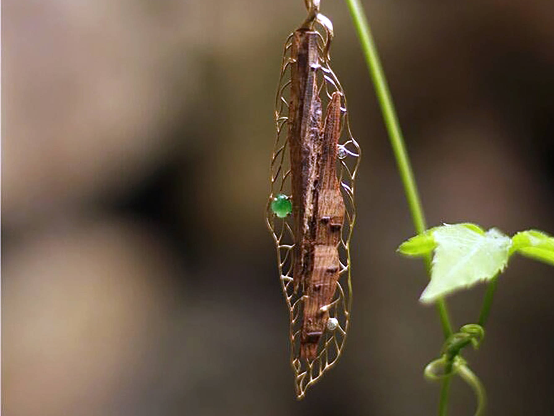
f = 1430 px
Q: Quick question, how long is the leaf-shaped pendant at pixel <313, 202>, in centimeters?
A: I'd say 5.7 centimeters.
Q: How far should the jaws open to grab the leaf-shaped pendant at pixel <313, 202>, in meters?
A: Probably around 0.014 meters.
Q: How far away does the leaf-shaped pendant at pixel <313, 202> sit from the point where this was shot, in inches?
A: 8.9 inches from the camera.
